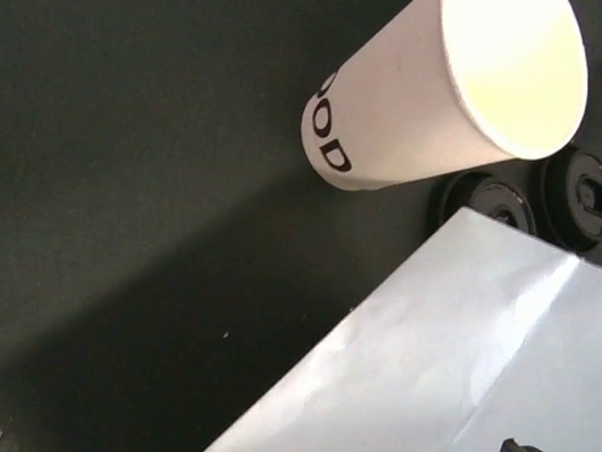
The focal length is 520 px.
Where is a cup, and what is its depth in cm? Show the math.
Location: (395, 131)
Opposite edges: (309, 100), (582, 49)
Size in pixels = √((582 − 309)² + (100 − 49)²) = 278 px
Actual size ≈ 12.4 cm
Distance from the camera = focal length × actual size ÷ size in pixels = 520 × 12.4 ÷ 278 = 23.2 cm
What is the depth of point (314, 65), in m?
0.291
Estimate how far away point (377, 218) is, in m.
0.305
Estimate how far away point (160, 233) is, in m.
0.239
